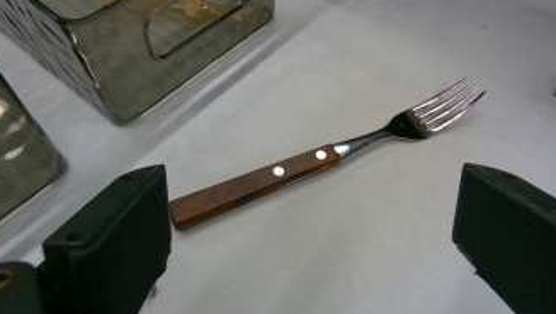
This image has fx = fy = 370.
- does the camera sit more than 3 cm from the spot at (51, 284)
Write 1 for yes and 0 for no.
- 1
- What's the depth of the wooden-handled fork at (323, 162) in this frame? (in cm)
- 20.8 cm
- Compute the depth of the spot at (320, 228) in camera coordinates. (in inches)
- 7.8 in
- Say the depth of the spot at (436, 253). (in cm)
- 19.2 cm
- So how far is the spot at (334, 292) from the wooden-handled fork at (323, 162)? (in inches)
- 2.7 in
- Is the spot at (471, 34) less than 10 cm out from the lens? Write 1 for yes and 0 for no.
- 0
